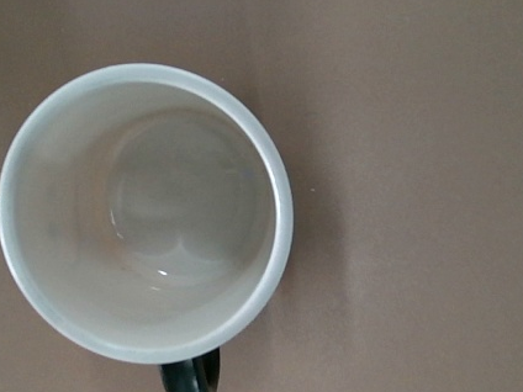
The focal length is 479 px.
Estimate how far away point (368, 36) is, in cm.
21.7
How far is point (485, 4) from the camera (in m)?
0.212
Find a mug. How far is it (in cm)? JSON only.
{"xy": [145, 210], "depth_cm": 23.5}
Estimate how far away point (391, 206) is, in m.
0.228
